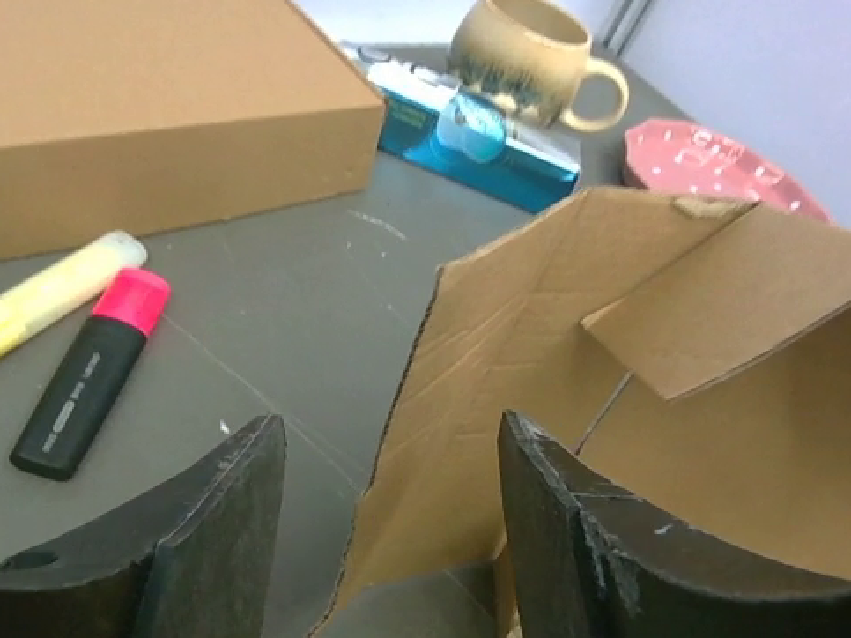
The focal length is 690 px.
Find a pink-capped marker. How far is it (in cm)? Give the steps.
Pixel: (80, 395)
Edge pixels: (64, 358), (121, 390)
Span in the image = sqrt((121 - 64)^2 + (390 - 358)^2) = 65 px
True span: about 2.7 cm
Distance from the camera = focal length * true span / span in the image = 690 * 2.7 / 65 = 28.7 cm
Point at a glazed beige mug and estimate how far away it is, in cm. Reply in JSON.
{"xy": [518, 50], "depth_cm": 47.1}
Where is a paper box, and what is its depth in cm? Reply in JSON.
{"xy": [44, 96], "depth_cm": 31.3}
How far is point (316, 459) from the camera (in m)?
0.305
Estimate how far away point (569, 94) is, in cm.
50.2
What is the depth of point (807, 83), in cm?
65.0
